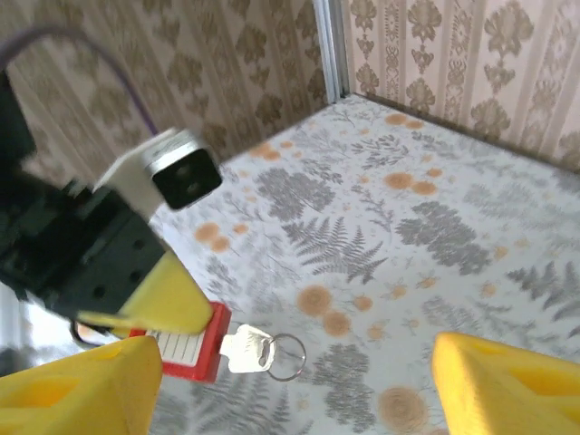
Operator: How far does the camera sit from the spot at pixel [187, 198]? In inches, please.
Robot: 9.5 inches
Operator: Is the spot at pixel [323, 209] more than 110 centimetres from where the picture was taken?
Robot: nope
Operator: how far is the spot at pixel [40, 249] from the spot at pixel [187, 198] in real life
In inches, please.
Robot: 3.6 inches
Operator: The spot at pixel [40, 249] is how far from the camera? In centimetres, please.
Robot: 17.2 centimetres
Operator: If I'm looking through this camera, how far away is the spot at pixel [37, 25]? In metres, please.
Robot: 0.493 metres
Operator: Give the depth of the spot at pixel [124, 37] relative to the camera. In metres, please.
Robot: 0.557 metres
